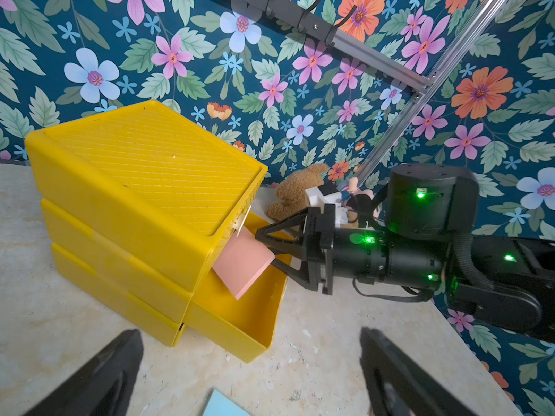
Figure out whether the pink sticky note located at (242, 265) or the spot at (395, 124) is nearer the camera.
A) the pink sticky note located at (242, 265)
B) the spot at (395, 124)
A
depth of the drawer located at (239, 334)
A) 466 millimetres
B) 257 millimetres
B
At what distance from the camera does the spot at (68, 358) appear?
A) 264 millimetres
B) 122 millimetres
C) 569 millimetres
A
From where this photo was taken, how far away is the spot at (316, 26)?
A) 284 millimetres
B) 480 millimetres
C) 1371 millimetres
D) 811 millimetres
B
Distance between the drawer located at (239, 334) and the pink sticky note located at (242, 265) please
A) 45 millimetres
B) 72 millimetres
B
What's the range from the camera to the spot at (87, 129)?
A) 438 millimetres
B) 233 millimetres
B
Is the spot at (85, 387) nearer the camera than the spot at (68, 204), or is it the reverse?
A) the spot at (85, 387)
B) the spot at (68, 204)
A
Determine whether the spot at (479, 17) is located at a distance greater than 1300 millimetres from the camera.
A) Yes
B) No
B
